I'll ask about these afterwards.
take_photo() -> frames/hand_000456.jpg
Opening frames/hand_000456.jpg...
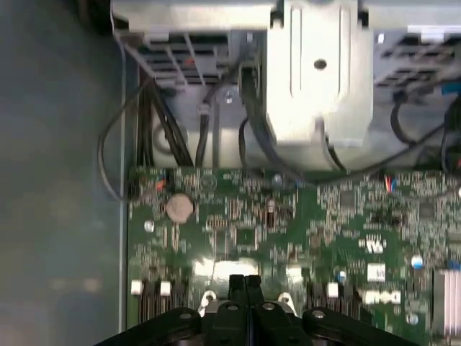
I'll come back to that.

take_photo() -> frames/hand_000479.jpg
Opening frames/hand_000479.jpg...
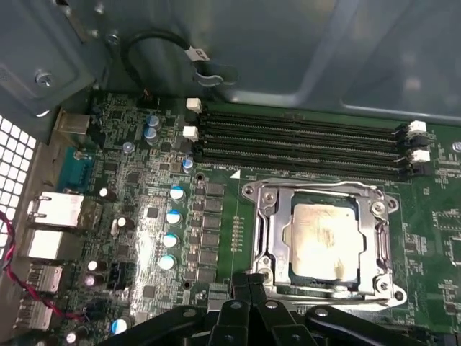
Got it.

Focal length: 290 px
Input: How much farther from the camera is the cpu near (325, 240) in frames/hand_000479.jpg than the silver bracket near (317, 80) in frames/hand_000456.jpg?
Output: 4.1 centimetres
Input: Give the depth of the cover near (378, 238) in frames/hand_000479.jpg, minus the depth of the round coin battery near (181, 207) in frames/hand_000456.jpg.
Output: -3.3 centimetres
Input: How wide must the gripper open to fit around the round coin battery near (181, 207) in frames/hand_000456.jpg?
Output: Around 2.2 centimetres
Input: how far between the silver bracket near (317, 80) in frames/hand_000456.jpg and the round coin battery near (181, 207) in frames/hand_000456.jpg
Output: Around 12.7 centimetres
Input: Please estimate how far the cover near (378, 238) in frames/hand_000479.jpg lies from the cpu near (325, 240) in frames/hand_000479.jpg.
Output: Around 3.5 centimetres
